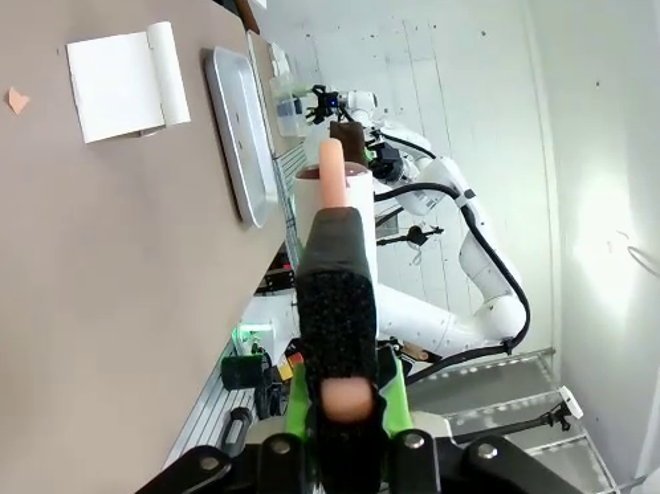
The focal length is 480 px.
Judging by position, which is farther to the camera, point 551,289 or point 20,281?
point 551,289

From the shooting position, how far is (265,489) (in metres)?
0.10

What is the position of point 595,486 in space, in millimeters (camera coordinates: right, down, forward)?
(1905, 1713, 2766)

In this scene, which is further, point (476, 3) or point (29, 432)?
point (476, 3)

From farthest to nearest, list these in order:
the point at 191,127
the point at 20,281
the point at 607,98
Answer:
the point at 607,98, the point at 191,127, the point at 20,281

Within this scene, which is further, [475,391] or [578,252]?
[475,391]

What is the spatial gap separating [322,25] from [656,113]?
260.2 centimetres

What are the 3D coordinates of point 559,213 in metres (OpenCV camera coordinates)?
(1.942, -0.267, 3.741)

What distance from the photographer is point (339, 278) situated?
0.12m

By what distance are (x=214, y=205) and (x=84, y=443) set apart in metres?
0.49

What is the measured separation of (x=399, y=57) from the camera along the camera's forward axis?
3.63 m

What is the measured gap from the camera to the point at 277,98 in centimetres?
231.6

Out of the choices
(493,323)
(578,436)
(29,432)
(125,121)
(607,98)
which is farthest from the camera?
(578,436)

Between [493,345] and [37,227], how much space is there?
1.04m

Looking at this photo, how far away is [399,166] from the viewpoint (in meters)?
1.20

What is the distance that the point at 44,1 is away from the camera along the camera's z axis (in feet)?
1.15

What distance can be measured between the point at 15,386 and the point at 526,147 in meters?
4.04

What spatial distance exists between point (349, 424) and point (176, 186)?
0.57m

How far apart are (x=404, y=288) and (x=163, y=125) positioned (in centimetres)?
377.4

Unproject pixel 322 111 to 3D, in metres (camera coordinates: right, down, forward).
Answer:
(-0.033, -0.658, 2.281)

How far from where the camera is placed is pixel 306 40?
3648 millimetres

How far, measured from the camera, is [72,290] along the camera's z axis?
0.37 meters

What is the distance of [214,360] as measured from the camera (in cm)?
66.1
